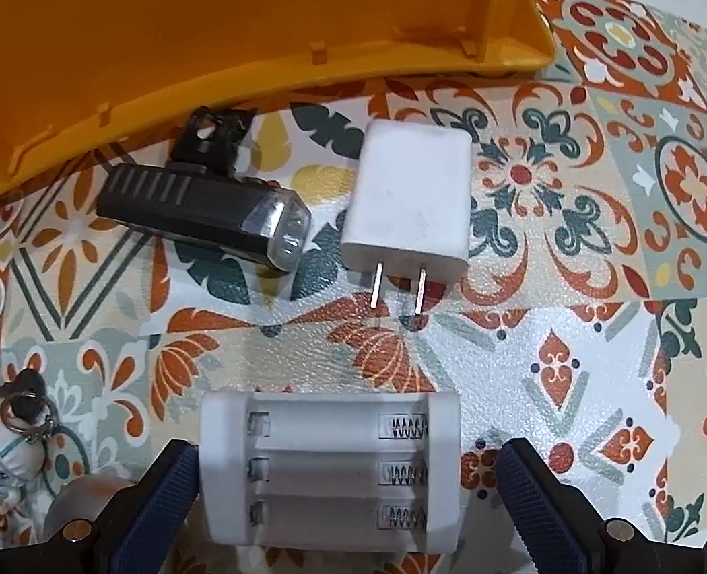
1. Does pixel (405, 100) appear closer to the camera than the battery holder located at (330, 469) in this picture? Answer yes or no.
No
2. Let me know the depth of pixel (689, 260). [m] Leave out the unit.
0.129
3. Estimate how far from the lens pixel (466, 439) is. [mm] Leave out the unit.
119
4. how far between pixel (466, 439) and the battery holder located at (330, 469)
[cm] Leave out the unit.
4.3
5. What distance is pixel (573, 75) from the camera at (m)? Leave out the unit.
0.157
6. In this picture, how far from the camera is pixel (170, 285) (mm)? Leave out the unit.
140
